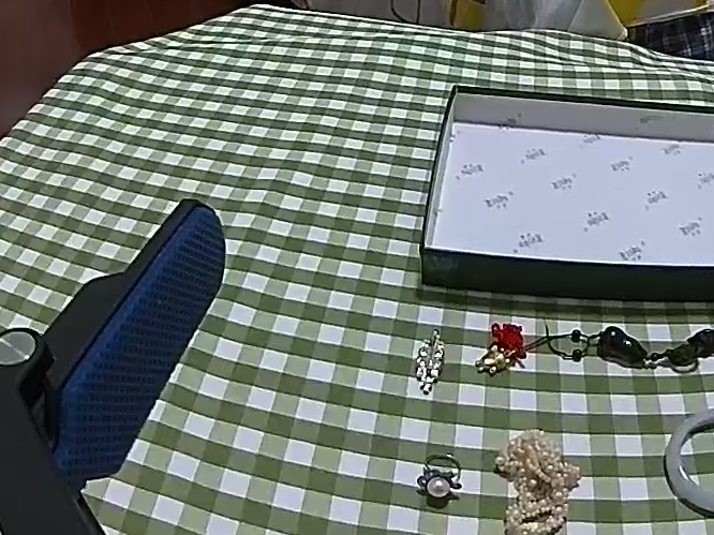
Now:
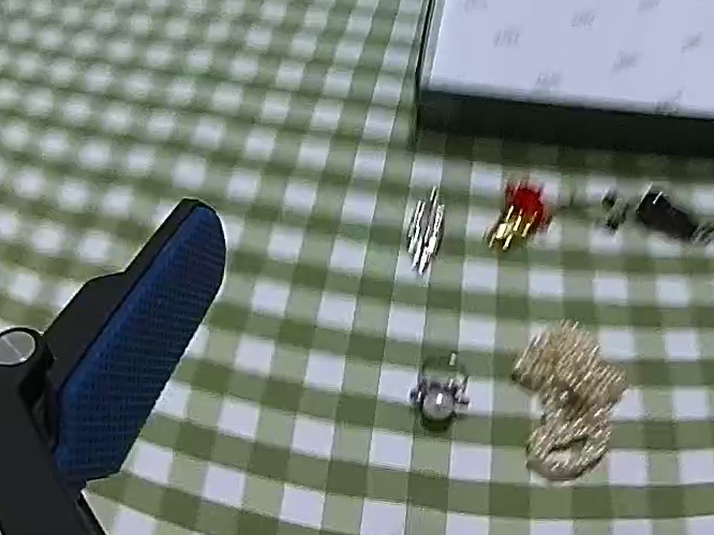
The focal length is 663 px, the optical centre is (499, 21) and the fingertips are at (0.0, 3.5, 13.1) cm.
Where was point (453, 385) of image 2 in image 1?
[450, 474]
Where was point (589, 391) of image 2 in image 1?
[551, 479]
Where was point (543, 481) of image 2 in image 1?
out of view
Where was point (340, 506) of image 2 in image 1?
out of view
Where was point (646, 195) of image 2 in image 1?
[606, 331]
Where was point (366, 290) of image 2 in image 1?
[384, 407]
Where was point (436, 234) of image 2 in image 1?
[438, 364]
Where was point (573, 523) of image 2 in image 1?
out of view
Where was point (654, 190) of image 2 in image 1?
[612, 327]
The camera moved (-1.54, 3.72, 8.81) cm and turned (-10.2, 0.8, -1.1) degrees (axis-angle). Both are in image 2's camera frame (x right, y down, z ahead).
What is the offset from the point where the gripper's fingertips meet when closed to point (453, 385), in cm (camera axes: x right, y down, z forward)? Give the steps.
Match in image 1: (450, 474)
Lens distortion: too large to triangulate
Depth: about 22.4 cm
Right of the camera: about -1.7 cm
Down from the camera: about 13.8 cm
Offset = (right, down, depth) - fingertips = (-1.7, 13.8, 22.4) - (0.0, 3.5, 13.1) = (-1.7, 10.3, 9.3) cm
Would closing now pinch that exact spot? no
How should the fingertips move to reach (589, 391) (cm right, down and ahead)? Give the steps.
Match in image 1: (551, 479)
Lens distortion: too large to triangulate
Depth: about 22.1 cm
Right of the camera: about 3.4 cm
Down from the camera: about 14.0 cm
Offset = (right, down, depth) - fingertips = (3.4, 14.0, 22.1) - (0.0, 3.5, 13.1) = (3.4, 10.5, 9.0) cm
Would closing now pinch that exact spot? no
